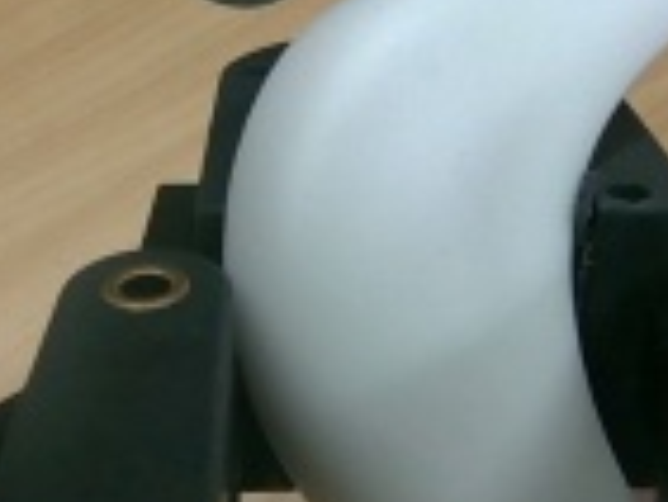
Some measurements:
Q1. distance camera point (168, 291)
1: 173 millimeters 2: 39 millimeters 3: 19 millimeters 4: 83 millimeters
A1. 4

Q2. Which is nearer in depth, point (182, 215) or point (78, 329)?
1: point (78, 329) 2: point (182, 215)
A2. 1

Q3. Can you tell how far point (438, 310) is from the camera?
1: 57 millimeters 2: 88 millimeters 3: 36 millimeters
A3. 2

Q4. Find the depth of point (532, 324).
1: 491 millimeters 2: 90 millimeters 3: 159 millimeters 4: 279 millimeters
A4. 2

Q5. Camera-to-point (438, 239) range?
1: 87 millimeters 2: 187 millimeters 3: 41 millimeters 4: 401 millimeters
A5. 1

Q6. What's the distance from my viewpoint to point (461, 116)?
1: 366 millimeters 2: 87 millimeters 3: 179 millimeters 4: 748 millimeters
A6. 2

Q7. What's the 3D distance point (461, 116) to point (438, 239)?
1: 11 millimeters 2: 22 millimeters
A7. 1

